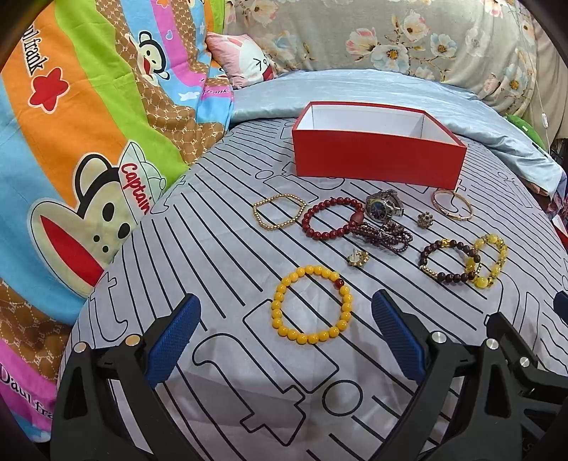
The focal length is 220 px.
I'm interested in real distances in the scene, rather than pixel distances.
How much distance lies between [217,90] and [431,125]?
634mm

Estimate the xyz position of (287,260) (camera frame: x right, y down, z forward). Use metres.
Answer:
(0.003, 0.027, 0.194)

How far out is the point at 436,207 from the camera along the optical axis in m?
0.216

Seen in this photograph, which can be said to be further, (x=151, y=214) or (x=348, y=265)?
(x=151, y=214)

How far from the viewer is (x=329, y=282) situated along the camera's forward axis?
0.171 metres

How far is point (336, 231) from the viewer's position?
0.676 feet

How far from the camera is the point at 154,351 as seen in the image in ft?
0.208

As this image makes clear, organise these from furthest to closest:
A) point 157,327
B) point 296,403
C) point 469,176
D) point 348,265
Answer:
point 469,176 > point 348,265 > point 296,403 > point 157,327

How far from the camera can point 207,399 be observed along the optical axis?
0.360ft

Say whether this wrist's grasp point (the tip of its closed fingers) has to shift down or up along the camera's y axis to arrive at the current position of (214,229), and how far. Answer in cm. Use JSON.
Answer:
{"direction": "up", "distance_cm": 3.6}

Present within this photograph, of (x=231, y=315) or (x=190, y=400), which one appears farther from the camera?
(x=231, y=315)

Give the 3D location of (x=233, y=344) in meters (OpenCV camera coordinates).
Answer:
(-0.037, 0.084, 0.142)

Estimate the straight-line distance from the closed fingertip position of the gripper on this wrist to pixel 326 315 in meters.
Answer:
0.047

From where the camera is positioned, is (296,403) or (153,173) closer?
(296,403)

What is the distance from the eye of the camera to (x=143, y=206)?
0.932ft

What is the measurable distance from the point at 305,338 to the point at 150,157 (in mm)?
334

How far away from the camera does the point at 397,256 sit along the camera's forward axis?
0.179 metres

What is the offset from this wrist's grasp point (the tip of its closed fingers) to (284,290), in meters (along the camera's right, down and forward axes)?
(0.001, 0.013, 0.038)

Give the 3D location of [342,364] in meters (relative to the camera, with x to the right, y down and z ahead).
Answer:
(0.039, 0.089, 0.122)

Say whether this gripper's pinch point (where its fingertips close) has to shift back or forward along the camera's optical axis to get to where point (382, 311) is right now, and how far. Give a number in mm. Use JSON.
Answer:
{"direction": "back", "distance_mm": 31}

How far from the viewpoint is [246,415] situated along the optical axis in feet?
0.334

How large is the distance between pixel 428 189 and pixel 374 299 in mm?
211

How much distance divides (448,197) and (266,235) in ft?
0.784

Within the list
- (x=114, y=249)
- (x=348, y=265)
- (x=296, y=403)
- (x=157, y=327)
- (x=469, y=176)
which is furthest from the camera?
(x=469, y=176)

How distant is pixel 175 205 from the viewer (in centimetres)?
27.8

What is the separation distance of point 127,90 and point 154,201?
9.06 inches

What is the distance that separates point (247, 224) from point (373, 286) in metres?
0.142
